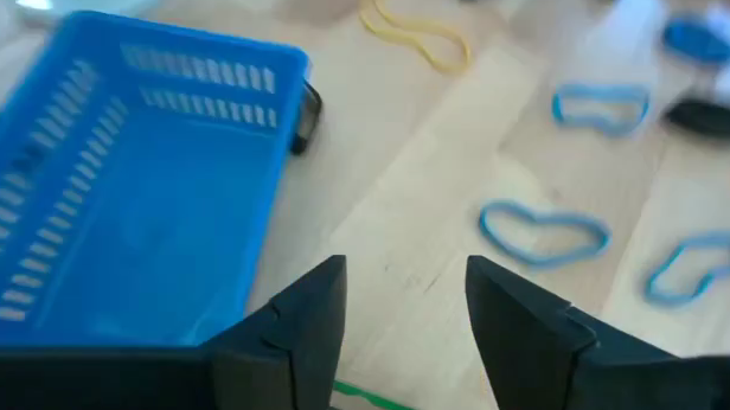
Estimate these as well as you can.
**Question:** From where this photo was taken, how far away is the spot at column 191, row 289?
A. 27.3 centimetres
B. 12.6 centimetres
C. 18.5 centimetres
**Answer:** C

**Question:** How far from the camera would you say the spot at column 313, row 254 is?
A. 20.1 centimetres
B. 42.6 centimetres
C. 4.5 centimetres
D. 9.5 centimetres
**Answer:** A

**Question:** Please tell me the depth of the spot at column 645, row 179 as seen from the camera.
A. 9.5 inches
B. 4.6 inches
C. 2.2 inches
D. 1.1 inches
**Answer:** A

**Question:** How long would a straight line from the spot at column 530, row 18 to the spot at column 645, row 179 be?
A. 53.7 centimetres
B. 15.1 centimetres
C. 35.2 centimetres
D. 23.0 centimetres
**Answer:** B

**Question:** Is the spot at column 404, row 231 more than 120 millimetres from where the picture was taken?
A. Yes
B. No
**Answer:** A

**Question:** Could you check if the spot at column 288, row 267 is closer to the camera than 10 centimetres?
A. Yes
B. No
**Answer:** B

